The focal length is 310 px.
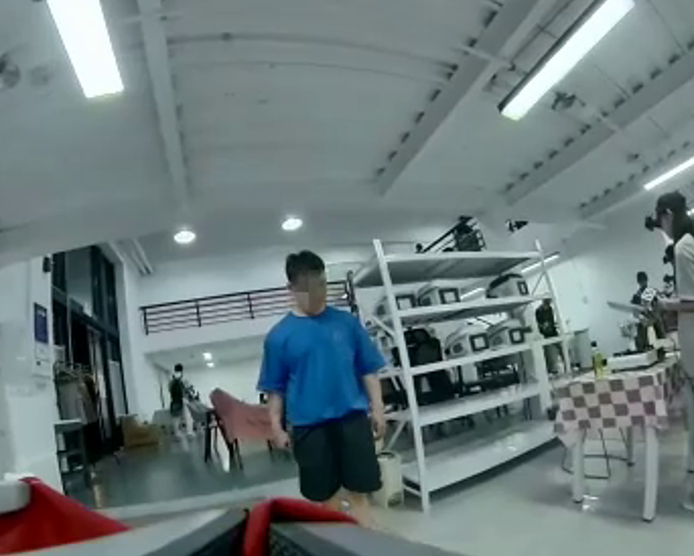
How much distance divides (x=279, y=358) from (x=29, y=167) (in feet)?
7.614

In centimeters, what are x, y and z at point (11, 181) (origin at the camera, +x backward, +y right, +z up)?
(-147.6, -240.4, 95.1)

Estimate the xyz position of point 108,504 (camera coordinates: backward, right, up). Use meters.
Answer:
(-1.485, -1.826, -1.766)

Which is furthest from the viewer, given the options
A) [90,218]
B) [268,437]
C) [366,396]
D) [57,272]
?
[57,272]

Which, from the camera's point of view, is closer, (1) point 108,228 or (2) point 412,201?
(1) point 108,228

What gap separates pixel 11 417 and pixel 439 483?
317.2 centimetres

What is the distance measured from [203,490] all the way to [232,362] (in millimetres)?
3096

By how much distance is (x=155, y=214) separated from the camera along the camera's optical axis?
242.7 centimetres

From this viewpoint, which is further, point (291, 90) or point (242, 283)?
point (242, 283)

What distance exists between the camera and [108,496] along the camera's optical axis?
166.3 cm

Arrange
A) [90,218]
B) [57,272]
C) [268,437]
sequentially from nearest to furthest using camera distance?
[90,218]
[268,437]
[57,272]

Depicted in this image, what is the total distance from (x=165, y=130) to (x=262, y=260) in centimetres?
342.0

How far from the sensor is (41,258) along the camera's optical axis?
2.575m

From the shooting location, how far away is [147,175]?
7.148 ft

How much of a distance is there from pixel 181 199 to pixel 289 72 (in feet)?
4.214

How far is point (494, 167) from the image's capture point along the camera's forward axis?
3562mm

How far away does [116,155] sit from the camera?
185.9cm

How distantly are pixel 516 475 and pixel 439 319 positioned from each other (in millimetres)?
1501

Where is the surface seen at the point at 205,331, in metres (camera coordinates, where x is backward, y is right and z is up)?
(-4.397, -2.183, -0.792)

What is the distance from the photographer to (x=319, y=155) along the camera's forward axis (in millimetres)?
2743

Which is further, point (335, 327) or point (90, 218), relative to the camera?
point (90, 218)

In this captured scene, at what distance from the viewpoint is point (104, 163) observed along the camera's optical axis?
6.122 feet

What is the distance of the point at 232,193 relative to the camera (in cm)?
277.5
